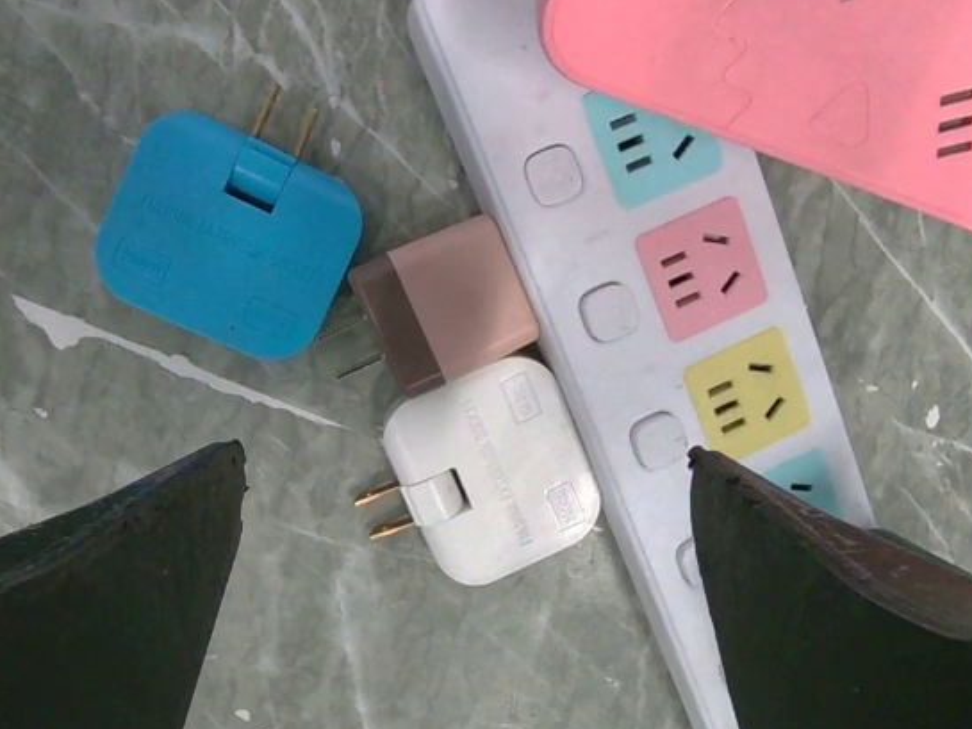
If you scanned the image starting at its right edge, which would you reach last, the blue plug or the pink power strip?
the blue plug
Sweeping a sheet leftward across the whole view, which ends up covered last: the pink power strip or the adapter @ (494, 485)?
the adapter
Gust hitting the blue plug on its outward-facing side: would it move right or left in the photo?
right
